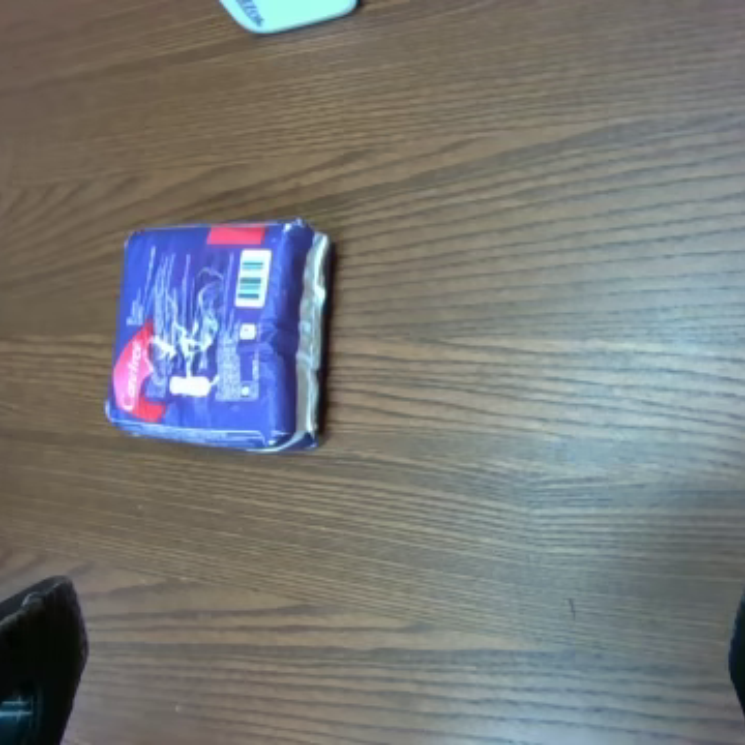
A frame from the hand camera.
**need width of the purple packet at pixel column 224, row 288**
~12.6 centimetres

